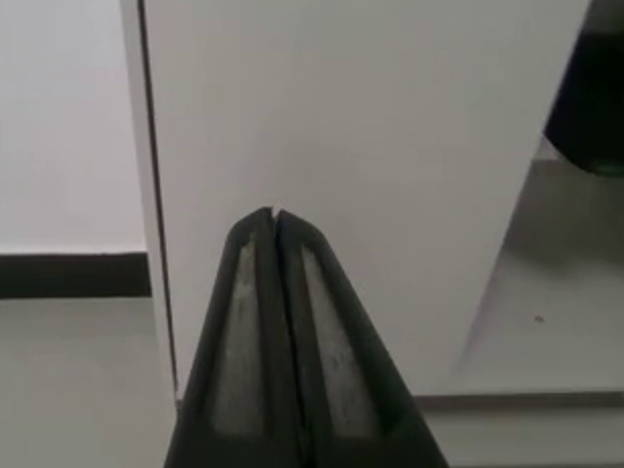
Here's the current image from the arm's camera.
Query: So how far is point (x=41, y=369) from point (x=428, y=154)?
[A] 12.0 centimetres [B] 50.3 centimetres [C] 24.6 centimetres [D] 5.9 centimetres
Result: [B]
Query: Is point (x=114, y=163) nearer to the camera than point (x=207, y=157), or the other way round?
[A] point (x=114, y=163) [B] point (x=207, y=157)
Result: [B]
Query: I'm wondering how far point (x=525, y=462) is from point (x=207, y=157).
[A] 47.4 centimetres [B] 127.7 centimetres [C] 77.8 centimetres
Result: [A]
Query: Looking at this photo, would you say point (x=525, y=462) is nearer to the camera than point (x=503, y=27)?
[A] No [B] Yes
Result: [A]
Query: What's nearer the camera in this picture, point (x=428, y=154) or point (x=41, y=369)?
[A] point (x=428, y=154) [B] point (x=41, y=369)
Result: [A]
